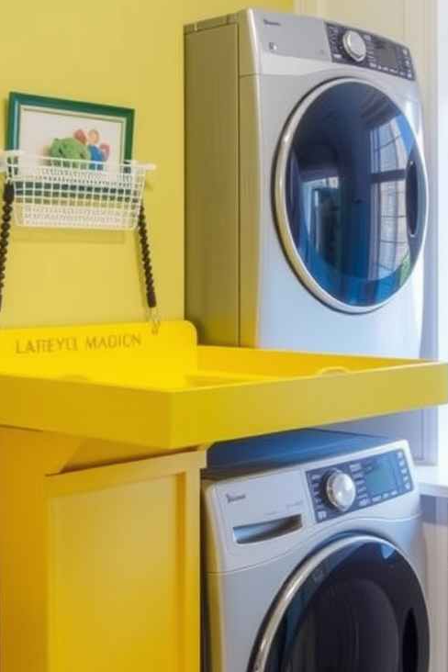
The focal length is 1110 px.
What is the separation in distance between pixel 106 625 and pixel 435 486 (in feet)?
3.02

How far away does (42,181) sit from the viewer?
2263mm

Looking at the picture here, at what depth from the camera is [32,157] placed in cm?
225

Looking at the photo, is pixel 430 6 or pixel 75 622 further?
pixel 430 6

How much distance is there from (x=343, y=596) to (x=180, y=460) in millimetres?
563

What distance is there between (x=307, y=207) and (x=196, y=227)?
0.88 ft

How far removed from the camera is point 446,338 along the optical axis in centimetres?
288

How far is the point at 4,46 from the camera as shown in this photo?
223 cm

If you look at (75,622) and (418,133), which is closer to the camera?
(75,622)

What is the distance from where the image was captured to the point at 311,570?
222 cm

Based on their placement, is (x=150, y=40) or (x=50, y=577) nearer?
(x=50, y=577)

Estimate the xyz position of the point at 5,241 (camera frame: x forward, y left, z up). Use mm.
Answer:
(2206, 431, 185)

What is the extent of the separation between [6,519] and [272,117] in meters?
1.02

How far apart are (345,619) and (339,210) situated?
93 cm

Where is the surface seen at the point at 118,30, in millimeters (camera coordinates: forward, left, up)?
(2466, 231, 674)

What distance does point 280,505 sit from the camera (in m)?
2.20

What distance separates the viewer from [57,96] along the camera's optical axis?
232 cm

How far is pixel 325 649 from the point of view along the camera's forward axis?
93.8 inches

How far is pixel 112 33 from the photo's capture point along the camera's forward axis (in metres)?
2.45

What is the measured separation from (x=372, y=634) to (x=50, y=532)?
86 cm

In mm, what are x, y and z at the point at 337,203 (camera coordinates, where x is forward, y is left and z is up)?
(2576, -264, 308)
